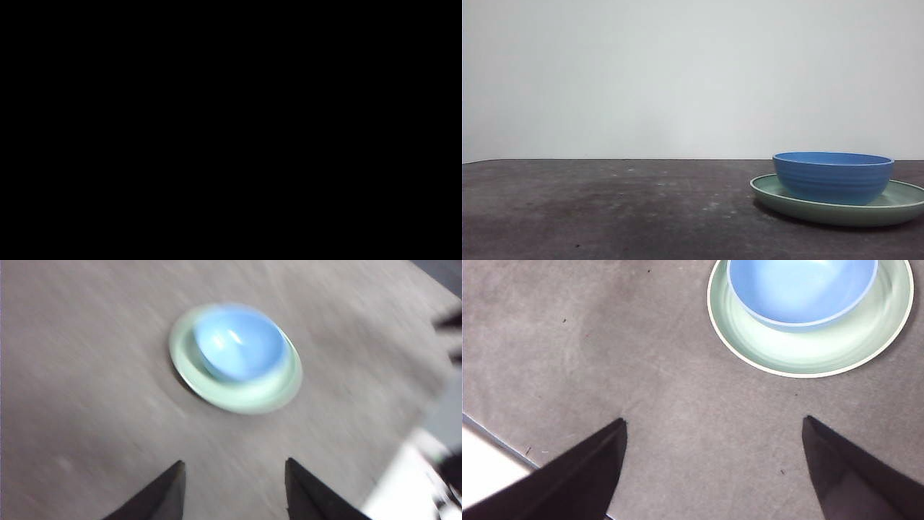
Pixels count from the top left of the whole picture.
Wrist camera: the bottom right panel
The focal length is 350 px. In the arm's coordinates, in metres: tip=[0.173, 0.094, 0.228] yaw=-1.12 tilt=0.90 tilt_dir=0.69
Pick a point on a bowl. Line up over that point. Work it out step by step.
Bowl: at (802, 265)
Going straight down, the gripper lands at: (779, 491)
Error right in the image ≈ 0.044 m
Error up in the image ≈ 0.230 m
Image right, in the arm's axes = (cos(yaw), sin(yaw)) = (cos(-1.12), sin(-1.12)) = (0.436, -0.900)
Image up, in the arm's axes = (-sin(yaw), cos(yaw)) = (0.900, 0.436)
Move = error right × image right + error up × image up = 0.044 × (0.436, -0.900) + 0.230 × (0.900, 0.436) = (0.226, 0.061) m
Goal = tip + move = (0.173, 0.094) + (0.226, 0.061) = (0.399, 0.155) m
Distance to move = √(0.226² + 0.061²) = 0.234 m
Lined up already (within 0.02 m)? 0.234 ≥ 0.02, so no
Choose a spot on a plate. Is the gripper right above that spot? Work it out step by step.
Plate: at (823, 347)
Going straight down, the gripper lands at: (779, 491)
Error right in the image ≈ 0.052 m
Error up in the image ≈ 0.129 m
Image right, in the arm's axes = (cos(yaw), sin(yaw)) = (cos(-1.12), sin(-1.12)) = (0.436, -0.900)
Image up, in the arm's axes = (-sin(yaw), cos(yaw)) = (0.900, 0.436)
Move = error right × image right + error up × image up = 0.052 × (0.436, -0.900) + 0.129 × (0.900, 0.436) = (0.139, 0.009) m
Goal = tip + move = (0.173, 0.094) + (0.139, 0.009) = (0.312, 0.103) m
Distance to move = √(0.139² + 0.009²) = 0.139 m
Lined up (within 0.02 m)? 0.139 ≥ 0.02, so no
